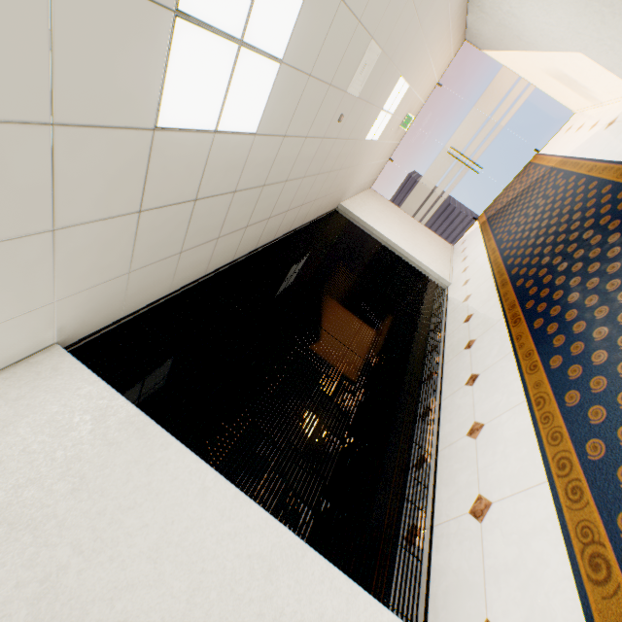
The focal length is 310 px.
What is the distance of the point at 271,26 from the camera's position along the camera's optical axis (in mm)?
1862

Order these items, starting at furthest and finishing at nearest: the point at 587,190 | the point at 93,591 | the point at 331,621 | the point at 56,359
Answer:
the point at 587,190, the point at 56,359, the point at 331,621, the point at 93,591

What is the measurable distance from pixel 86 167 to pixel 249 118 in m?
1.23

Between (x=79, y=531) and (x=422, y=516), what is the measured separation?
2457 millimetres

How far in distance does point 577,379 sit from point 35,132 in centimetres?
333

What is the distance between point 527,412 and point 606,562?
1132mm

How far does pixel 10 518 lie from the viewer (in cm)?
141

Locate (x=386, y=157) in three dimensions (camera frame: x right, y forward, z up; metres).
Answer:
(2.01, 8.31, 4.09)

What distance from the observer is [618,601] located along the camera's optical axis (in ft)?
4.27

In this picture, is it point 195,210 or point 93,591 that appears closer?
point 93,591

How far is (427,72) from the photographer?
6.04 metres

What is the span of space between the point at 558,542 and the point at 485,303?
11.0 feet

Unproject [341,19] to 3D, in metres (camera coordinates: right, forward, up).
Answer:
(0.24, 2.44, 2.28)

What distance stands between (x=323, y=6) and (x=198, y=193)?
1546mm

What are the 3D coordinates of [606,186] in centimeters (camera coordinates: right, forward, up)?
(345, 363, 146)

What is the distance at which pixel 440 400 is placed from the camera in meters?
3.76

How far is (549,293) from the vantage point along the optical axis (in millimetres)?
3223

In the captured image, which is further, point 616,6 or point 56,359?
point 616,6

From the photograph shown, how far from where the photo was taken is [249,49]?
1.83m

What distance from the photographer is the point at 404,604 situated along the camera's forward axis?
2.11 m

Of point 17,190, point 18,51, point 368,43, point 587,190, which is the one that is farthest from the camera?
point 587,190

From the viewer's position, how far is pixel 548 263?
143 inches

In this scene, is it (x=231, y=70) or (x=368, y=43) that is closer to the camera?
(x=231, y=70)
